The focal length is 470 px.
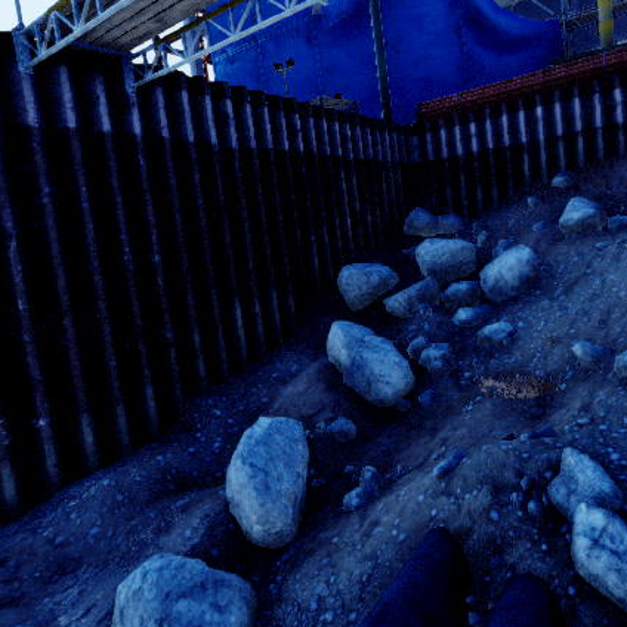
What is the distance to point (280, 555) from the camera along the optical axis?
584 cm

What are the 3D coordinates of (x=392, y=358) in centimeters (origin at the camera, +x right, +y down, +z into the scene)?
(134, 72, 781)

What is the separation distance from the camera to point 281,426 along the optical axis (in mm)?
6596

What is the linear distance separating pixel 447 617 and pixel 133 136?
773 cm

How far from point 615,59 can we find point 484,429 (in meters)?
10.8

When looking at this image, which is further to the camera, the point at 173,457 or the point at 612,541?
the point at 173,457

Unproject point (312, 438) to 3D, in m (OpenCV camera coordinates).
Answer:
(0.04, 1.80, 7.23)

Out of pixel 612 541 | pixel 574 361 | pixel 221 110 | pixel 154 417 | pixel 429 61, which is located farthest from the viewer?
pixel 429 61

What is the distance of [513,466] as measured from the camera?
440 centimetres

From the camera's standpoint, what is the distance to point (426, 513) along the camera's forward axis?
4.78 m

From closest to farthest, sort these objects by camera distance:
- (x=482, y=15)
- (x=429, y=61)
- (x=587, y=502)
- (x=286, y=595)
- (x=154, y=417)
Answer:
(x=587, y=502)
(x=286, y=595)
(x=154, y=417)
(x=482, y=15)
(x=429, y=61)

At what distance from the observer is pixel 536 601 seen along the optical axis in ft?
11.4

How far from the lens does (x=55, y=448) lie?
23.9 ft

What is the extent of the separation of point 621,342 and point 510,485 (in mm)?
2955

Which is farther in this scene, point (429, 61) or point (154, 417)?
point (429, 61)

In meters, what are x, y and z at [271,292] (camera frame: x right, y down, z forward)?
(-0.83, -0.49, 10.23)

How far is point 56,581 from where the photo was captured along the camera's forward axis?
20.3 feet

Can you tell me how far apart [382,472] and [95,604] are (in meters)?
3.50

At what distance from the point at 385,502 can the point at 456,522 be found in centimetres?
129

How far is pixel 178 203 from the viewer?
27.9 ft

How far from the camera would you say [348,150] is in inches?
483

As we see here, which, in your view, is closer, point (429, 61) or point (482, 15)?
point (482, 15)

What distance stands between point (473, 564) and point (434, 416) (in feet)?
11.5
